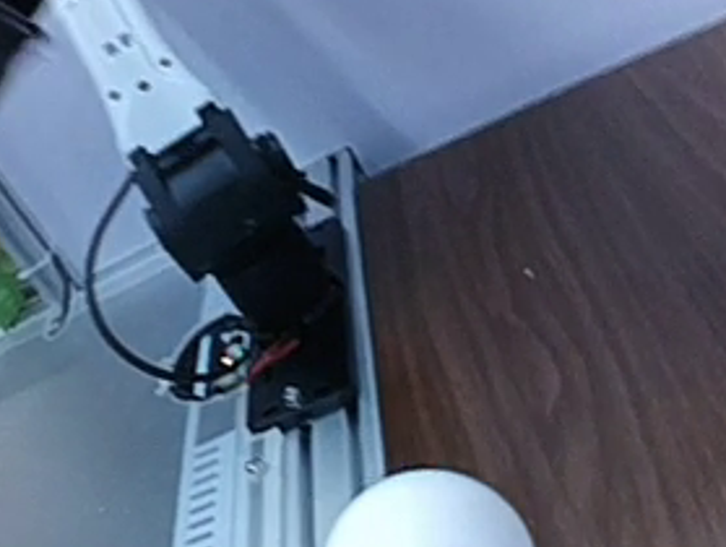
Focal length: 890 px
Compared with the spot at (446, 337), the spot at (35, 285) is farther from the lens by 272 mm.
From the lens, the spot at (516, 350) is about 461 mm away.
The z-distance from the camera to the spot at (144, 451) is 547 mm.
